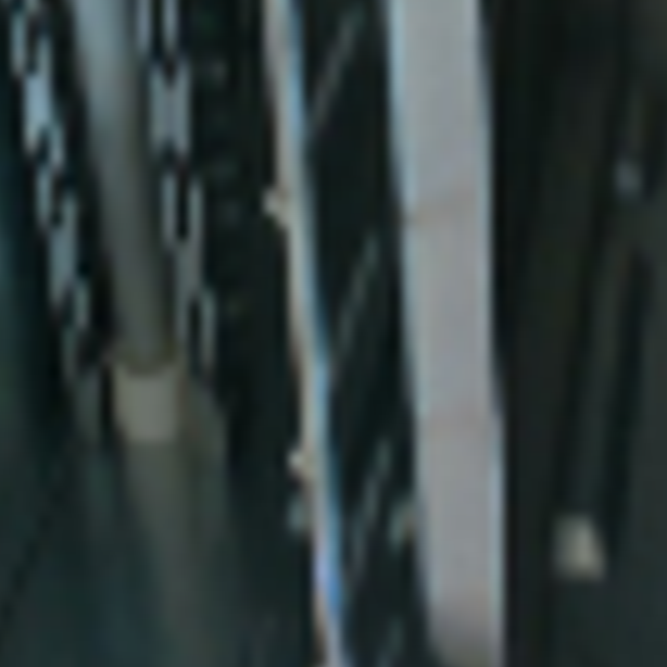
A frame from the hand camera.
depth at the surface at 119,409 ... 30.2 cm
depth at the surface at 144,648 ... 26.9 cm
depth at the surface at 560,358 ... 29.4 cm
depth at the surface at 169,169 ... 28.0 cm
